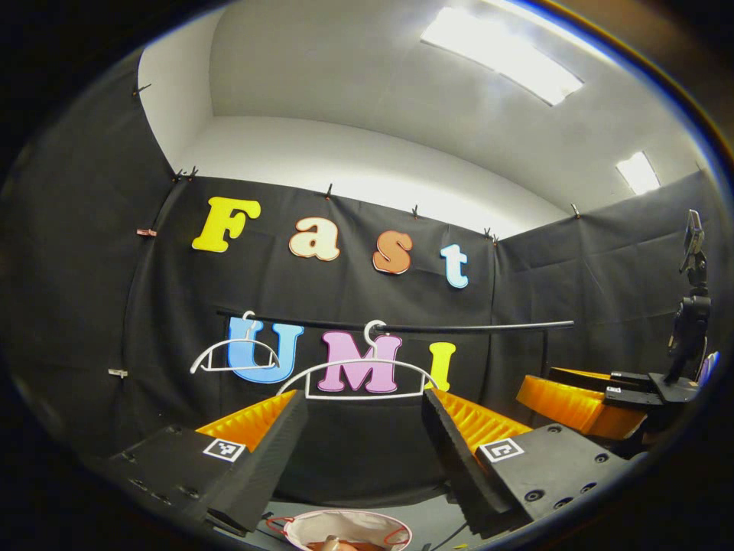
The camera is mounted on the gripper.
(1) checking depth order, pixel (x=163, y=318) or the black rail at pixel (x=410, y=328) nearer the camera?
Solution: The black rail at pixel (x=410, y=328).
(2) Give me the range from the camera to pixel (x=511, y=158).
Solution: 209.7 cm.
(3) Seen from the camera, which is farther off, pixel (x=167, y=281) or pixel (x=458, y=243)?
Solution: Pixel (x=458, y=243).
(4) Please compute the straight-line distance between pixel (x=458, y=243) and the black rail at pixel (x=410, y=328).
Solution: 100.6 cm.
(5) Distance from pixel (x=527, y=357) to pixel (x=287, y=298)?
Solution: 111.0 cm.
